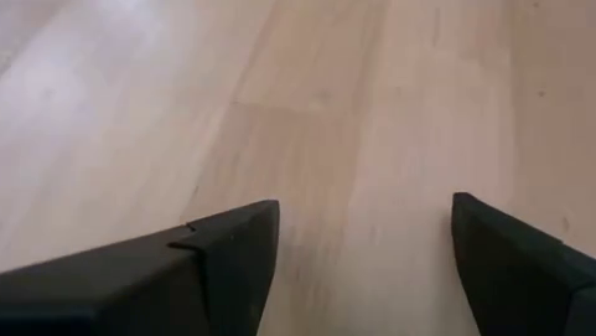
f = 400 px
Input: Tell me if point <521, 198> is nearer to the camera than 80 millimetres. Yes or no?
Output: no
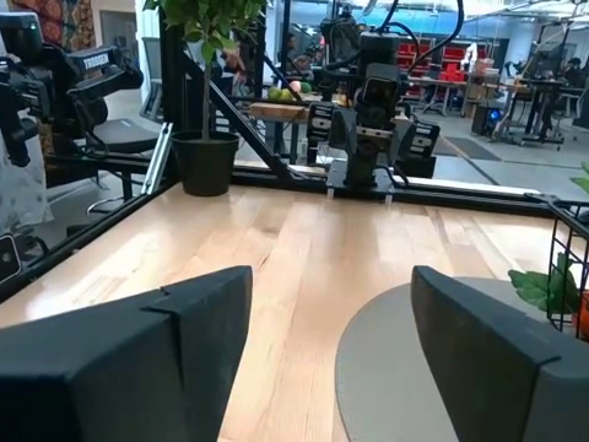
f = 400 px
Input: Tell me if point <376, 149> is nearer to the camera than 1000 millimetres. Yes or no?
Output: yes
